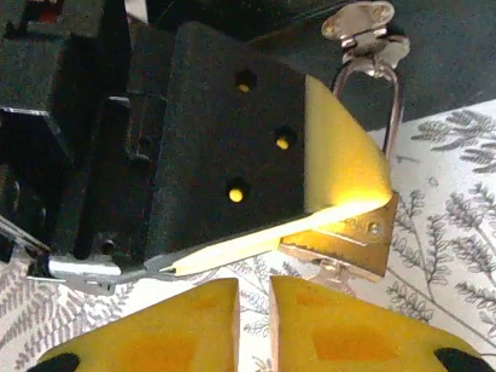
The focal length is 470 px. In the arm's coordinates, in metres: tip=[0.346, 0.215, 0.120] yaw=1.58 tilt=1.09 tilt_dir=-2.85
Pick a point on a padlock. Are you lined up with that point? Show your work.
Padlock: pixel (356, 237)
Spot straight below the gripper: (390, 355)
Error right in the picture ~ 0.013 m (as if seen from straight overhead; perspective puts the point's pixel left of the landing spot)
Error up in the picture ~ 0.021 m
Picture right, in the arm's axes = (cos(yaw), sin(yaw)) = (cos(1.58), sin(1.58)) = (-0.009, 1.000)
Picture up, in the arm's axes = (-sin(yaw), cos(yaw)) = (-1.000, -0.009)
Move = error right * picture right + error up * picture up = 0.013 * (-0.009, 1.000) + 0.021 * (-1.000, -0.009) = (-0.021, 0.013) m
Goal = tip + move = (0.346, 0.215) + (-0.021, 0.013) = (0.325, 0.228) m
Distance to move = sqrt((-0.021)**2 + 0.013**2) = 0.025 m
Lined up (within 0.02 m)? 0.025 >= 0.02, so no
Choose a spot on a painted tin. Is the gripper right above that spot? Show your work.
Painted tin: pixel (486, 11)
Spot straight below the gripper: (390, 355)
Error right in the picture ~ 0.063 m
Error up in the picture ~ 0.087 m
Picture right, in the arm's axes = (cos(yaw), sin(yaw)) = (cos(1.58), sin(1.58)) = (-0.009, 1.000)
Picture up, in the arm's axes = (-sin(yaw), cos(yaw)) = (-1.000, -0.009)
Move = error right * picture right + error up * picture up = 0.063 * (-0.009, 1.000) + 0.087 * (-1.000, -0.009) = (-0.088, 0.062) m
Goal = tip + move = (0.346, 0.215) + (-0.088, 0.062) = (0.258, 0.277) m
Distance to move = sqrt((-0.088)**2 + 0.062**2) = 0.108 m
Lined up (within 0.02 m)? 0.108 >= 0.02, so no
